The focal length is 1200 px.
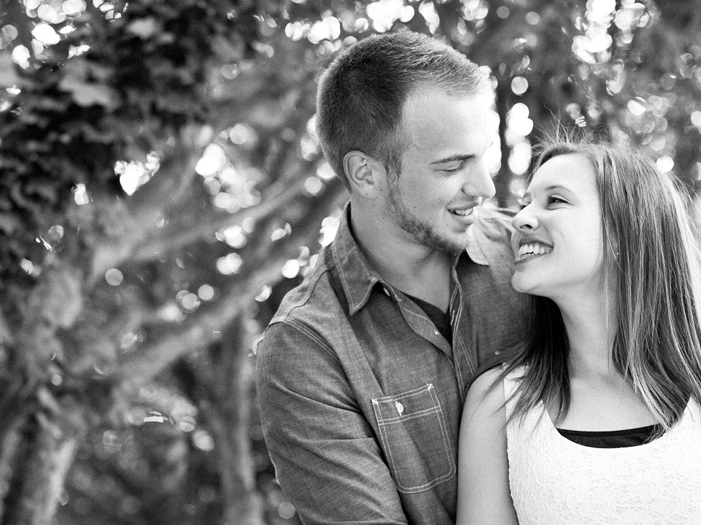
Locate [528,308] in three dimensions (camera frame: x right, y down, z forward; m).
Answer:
(0.34, 0.09, 2.37)

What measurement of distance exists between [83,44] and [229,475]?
254cm

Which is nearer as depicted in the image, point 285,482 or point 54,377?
point 285,482

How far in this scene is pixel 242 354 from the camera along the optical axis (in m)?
5.73

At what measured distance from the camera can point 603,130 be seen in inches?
194

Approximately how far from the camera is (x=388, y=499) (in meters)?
2.12

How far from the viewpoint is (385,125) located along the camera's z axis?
7.88ft

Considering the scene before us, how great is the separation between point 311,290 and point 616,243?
0.58 m

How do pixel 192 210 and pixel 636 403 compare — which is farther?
pixel 192 210

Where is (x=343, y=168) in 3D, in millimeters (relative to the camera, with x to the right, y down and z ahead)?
(-17, -191, 2484)

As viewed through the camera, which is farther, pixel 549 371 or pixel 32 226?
pixel 32 226

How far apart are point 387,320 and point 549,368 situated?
32cm

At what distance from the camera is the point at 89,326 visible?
15.4 ft

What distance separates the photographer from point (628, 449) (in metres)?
2.05

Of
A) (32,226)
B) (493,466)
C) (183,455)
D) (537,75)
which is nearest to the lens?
(493,466)

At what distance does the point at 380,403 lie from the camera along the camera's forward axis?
2216mm

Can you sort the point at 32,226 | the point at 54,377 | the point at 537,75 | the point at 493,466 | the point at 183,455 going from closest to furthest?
the point at 493,466 < the point at 32,226 < the point at 54,377 < the point at 537,75 < the point at 183,455

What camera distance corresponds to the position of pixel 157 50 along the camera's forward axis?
11.8 feet

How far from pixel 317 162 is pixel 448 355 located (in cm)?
314

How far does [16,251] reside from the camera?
3523mm

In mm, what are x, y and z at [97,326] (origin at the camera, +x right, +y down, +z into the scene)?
(-1079, 271, 5061)

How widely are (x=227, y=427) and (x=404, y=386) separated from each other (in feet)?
11.8

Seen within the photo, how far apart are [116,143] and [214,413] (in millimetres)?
2509
